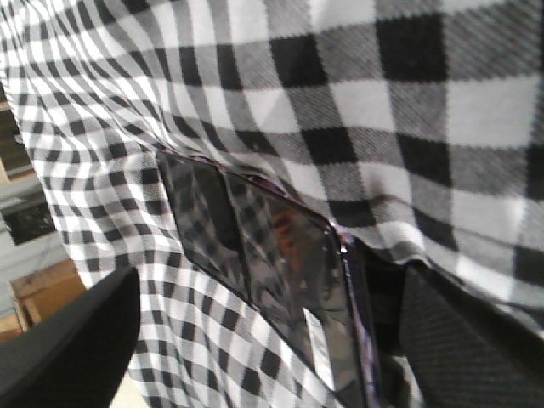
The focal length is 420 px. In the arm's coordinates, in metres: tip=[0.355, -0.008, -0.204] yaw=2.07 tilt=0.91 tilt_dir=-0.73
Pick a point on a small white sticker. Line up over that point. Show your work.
Small white sticker: at (319, 336)
Where the gripper would land: (320, 266)
Offset right in the image ≈ 0.001 m
Offset up in the image ≈ -0.035 m
Image right, in the arm's axes = (cos(yaw), sin(yaw)) = (cos(2.07), sin(2.07)) = (-0.479, 0.878)
Image up, in the arm's axes = (-sin(yaw), cos(yaw)) = (-0.878, -0.479)
Move = offset right × image right + offset up × image up = 0.001 × (-0.479, 0.878) + (-0.035) × (-0.878, -0.479) = (0.030, 0.018) m
Target = tip + move = (0.355, -0.008) + (0.030, 0.018) = (0.385, 0.010) m
Distance to move = √(0.030² + 0.018²) = 0.035 m
Lined up to begin with (within 0.02 m)? 0.035 ≥ 0.02, so no
